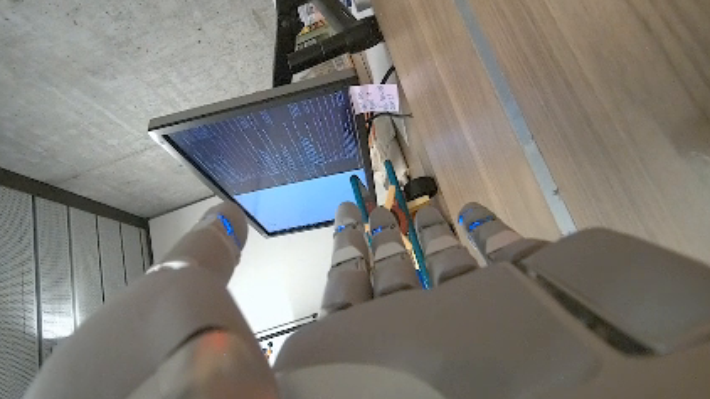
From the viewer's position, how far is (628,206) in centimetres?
18.0

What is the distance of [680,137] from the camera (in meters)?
0.144

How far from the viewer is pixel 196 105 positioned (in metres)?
1.464

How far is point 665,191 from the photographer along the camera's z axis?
0.157 m

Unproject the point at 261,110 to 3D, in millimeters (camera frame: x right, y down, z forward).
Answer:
(-159, -137, 608)

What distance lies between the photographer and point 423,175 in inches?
30.19

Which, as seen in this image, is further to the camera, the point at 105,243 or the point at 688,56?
the point at 105,243

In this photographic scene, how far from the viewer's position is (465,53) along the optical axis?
29.9 centimetres

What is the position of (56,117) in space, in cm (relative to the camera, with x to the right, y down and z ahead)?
(-112.2, -28.5, 126.8)

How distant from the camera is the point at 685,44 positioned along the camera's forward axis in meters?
0.132

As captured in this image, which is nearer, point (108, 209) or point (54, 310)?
point (54, 310)

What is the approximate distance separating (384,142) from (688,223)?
2.904 ft

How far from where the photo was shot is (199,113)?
602 mm

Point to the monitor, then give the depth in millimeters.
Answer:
(273,152), 716 millimeters

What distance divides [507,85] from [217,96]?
4.642ft

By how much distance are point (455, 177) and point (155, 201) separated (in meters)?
2.154

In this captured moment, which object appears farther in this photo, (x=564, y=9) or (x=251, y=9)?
(x=251, y=9)

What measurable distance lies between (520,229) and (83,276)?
2.091 metres
